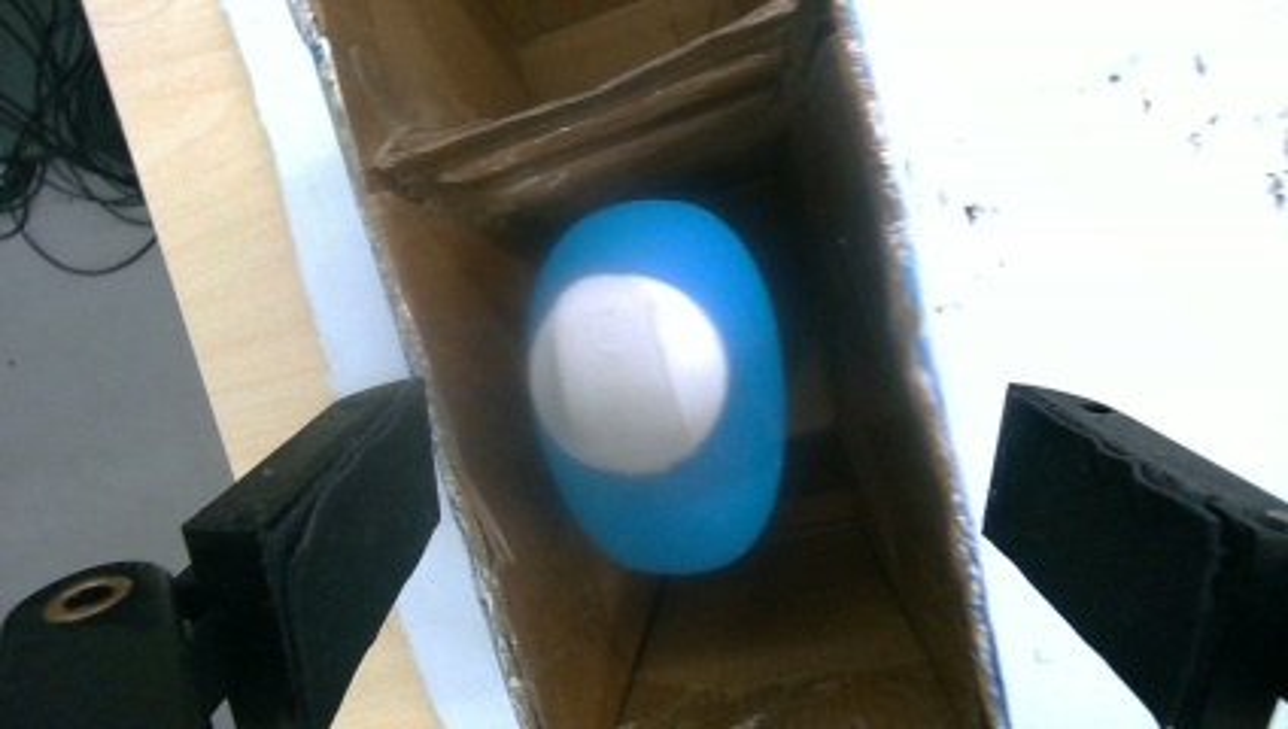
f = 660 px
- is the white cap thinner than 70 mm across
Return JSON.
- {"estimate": true}
